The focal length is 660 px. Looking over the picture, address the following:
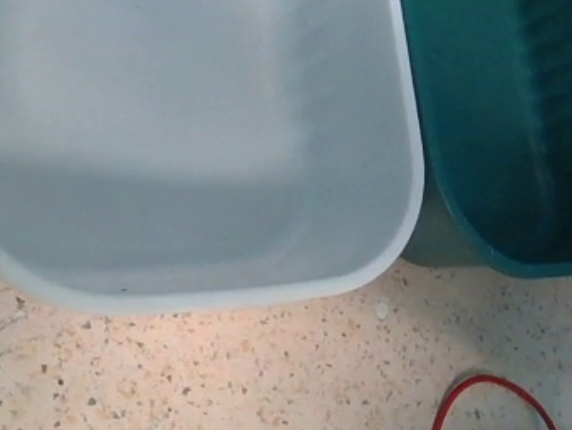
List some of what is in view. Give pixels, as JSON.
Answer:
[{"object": "white bin", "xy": [175, 286]}]

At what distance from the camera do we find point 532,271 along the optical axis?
257 millimetres

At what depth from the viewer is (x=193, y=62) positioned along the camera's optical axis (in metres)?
0.268

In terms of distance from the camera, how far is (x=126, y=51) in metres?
0.253

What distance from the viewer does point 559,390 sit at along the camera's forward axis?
1.152ft

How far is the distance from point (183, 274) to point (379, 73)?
0.107 metres

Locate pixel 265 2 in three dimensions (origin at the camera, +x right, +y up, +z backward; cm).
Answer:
(-0.9, 9.7, -29.2)

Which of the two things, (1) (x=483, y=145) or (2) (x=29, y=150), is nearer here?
(2) (x=29, y=150)

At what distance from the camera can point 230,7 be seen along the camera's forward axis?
28.2 centimetres

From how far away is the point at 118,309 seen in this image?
0.170 m

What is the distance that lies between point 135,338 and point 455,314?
16.1 cm

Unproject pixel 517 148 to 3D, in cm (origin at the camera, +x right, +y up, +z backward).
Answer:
(12.9, 3.7, -36.4)

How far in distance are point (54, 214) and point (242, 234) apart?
0.242 feet

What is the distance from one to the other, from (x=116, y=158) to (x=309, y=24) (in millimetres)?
104

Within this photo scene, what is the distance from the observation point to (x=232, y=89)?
0.276 meters

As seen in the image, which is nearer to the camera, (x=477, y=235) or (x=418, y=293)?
(x=477, y=235)

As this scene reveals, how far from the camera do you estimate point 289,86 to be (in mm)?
286
